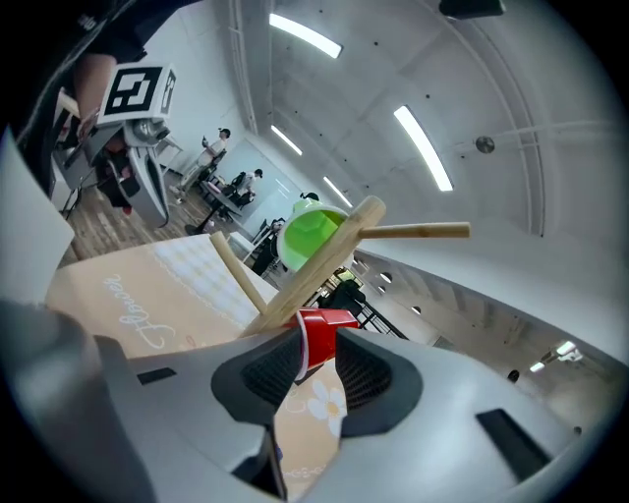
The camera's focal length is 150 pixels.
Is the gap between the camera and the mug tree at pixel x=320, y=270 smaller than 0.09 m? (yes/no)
no
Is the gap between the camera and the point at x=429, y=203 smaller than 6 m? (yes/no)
yes
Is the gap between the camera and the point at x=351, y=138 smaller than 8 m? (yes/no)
yes
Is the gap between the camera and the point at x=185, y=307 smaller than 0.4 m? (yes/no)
yes
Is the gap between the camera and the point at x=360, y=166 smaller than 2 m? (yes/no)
no
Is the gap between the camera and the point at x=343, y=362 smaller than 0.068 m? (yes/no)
no
